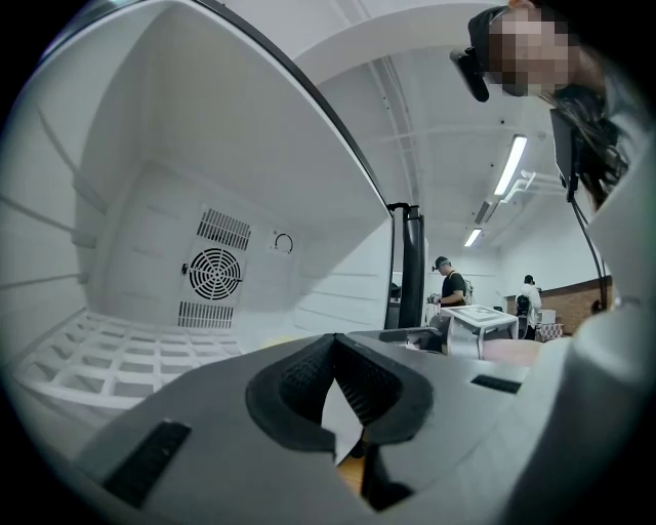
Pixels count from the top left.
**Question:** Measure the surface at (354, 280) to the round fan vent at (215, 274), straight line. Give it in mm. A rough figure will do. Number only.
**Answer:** 228

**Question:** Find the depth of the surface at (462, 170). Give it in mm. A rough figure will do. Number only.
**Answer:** 2079

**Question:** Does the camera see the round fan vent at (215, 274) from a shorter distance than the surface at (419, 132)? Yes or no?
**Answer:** yes

